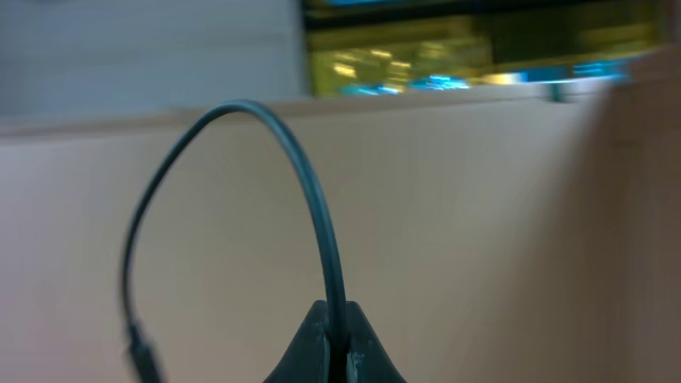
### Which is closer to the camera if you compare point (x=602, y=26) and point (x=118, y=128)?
Point (x=118, y=128), I think.

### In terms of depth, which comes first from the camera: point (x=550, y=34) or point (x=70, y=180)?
Point (x=70, y=180) is in front.

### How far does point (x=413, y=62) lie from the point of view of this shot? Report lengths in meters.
Maybe 1.56 m.

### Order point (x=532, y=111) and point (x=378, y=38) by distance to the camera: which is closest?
point (x=532, y=111)

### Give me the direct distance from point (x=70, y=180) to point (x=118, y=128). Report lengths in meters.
Looks like 0.09 m.

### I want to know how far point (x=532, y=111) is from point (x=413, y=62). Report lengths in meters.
Looks like 1.32 m.

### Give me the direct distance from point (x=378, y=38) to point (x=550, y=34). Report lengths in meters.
Somewhere around 0.76 m.

